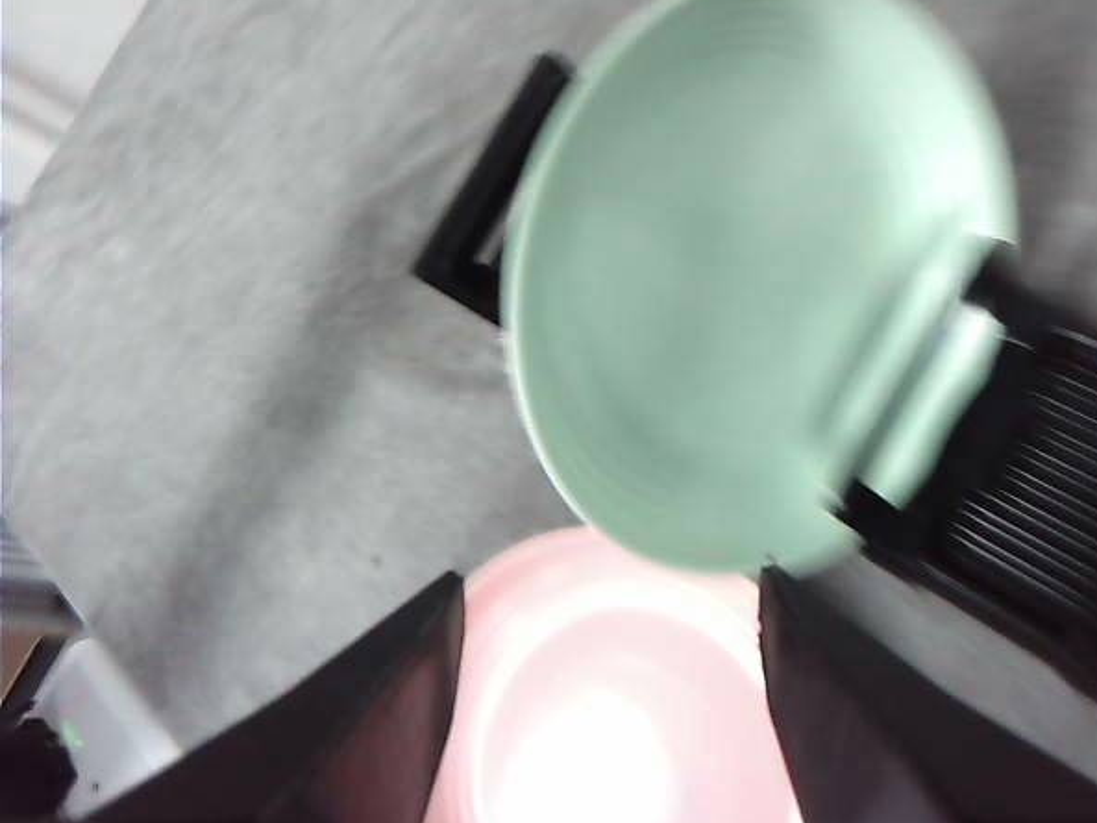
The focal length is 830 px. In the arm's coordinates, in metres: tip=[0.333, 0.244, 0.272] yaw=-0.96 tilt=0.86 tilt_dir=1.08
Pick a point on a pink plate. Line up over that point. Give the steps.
Pink plate: at (611, 714)
Where the gripper would land: (888, 676)
Error right in the picture ≈ -0.112 m
Error up in the picture ≈ -0.015 m
Picture right, in the arm's axes = (cos(yaw), sin(yaw)) = (cos(-0.96), sin(-0.96)) = (0.574, -0.819)
Picture up, in the arm's axes = (-sin(yaw), cos(yaw)) = (0.819, 0.574)
Move = error right * picture right + error up * picture up = -0.112 * (0.574, -0.819) + (-0.015) * (0.819, 0.574) = (-0.077, 0.083) m
Goal = tip + move = (0.333, 0.244) + (-0.077, 0.083) = (0.256, 0.327) m
Length of the move = sqrt((-0.077)^2 + 0.083^2) = 0.113 m
Already lined up (within 0.02 m)? 0.113 >= 0.02, so no
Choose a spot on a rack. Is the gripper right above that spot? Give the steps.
Rack: at (1075, 494)
Where the gripper would land: (888, 676)
Error right in the picture ≈ 0.073 m
Error up in the picture ≈ 0.060 m
Picture right, in the arm's axes = (cos(yaw), sin(yaw)) = (cos(-0.96), sin(-0.96)) = (0.574, -0.819)
Picture up, in the arm's axes = (-sin(yaw), cos(yaw)) = (0.819, 0.574)
Move = error right * picture right + error up * picture up = 0.073 * (0.574, -0.819) + 0.060 * (0.819, 0.574) = (0.091, -0.025) m
Goal = tip + move = (0.333, 0.244) + (0.091, -0.025) = (0.424, 0.219) m
Length of the move = sqrt(0.091^2 + (-0.025)^2) = 0.094 m
Lined up (within 0.02 m)? 0.094 >= 0.02, so no
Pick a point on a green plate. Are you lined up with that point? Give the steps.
Green plate: at (751, 250)
Where the gripper would land: (888, 676)
Error right in the picture ≈ -0.014 m
Error up in the picture ≈ 0.135 m
Picture right, in the arm's axes = (cos(yaw), sin(yaw)) = (cos(-0.96), sin(-0.96)) = (0.574, -0.819)
Picture up, in the arm's axes = (-sin(yaw), cos(yaw)) = (0.819, 0.574)
Move = error right * picture right + error up * picture up = -0.014 * (0.574, -0.819) + 0.135 * (0.819, 0.574) = (0.103, 0.089) m
Goal = tip + move = (0.333, 0.244) + (0.103, 0.089) = (0.436, 0.333) m
Length of the move = sqrt(0.103^2 + 0.089^2) = 0.136 m
Lined up (within 0.02 m)? 0.136 >= 0.02, so no
